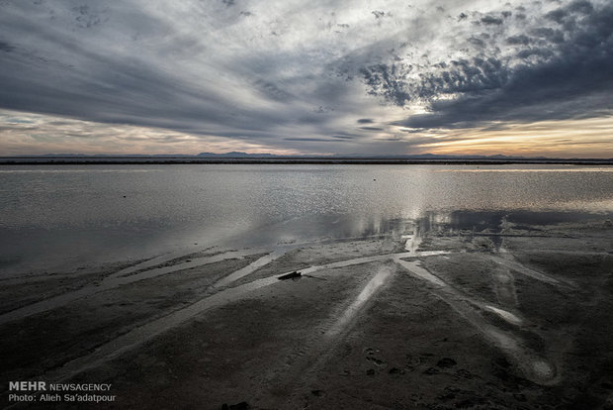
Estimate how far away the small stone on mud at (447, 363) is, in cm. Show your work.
Edge pixels: (436, 363), (456, 363)
Actual size ≈ 33.6 cm
Apparent size = 456 - 436 = 20 px
Focal length ≈ 320 px
Depth = focal length · actual size / apparent size = 320 · 33.6 / 20 = 537.6 cm
